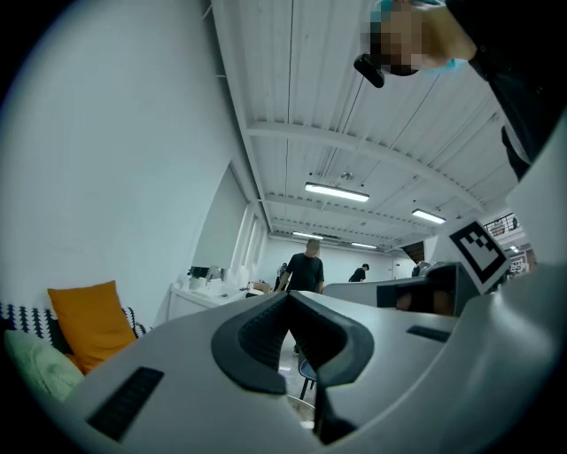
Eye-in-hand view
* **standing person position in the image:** [308, 267]
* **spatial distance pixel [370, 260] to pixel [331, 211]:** 3.03 m
